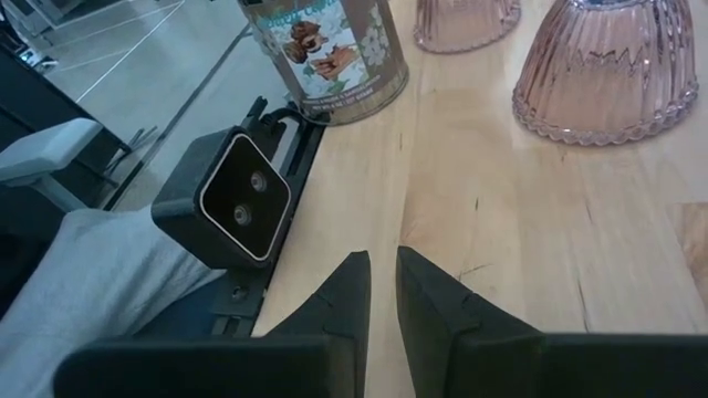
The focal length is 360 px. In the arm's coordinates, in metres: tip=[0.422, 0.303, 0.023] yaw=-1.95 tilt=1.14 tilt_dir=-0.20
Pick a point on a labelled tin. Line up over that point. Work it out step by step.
Labelled tin: pixel (326, 50)
Going straight down, the gripper lands at: (410, 309)
Gap right in the image ≈ -0.019 m
Gap up in the image ≈ 0.123 m
Image right, in the arm's axes = (cos(yaw), sin(yaw)) = (cos(-1.95), sin(-1.95)) = (-0.370, -0.929)
Image up, in the arm's axes = (-sin(yaw), cos(yaw)) = (0.929, -0.370)
Move = gap right · image right + gap up · image up = -0.019 · (-0.370, -0.929) + 0.123 · (0.929, -0.370) = (0.121, -0.028) m
Goal = tip + move = (0.422, 0.303) + (0.121, -0.028) = (0.543, 0.275) m
Length of the move = √(0.121² + (-0.028)²) = 0.124 m
Lined up before moving (within 0.02 m)? 0.124 ≥ 0.02, so no
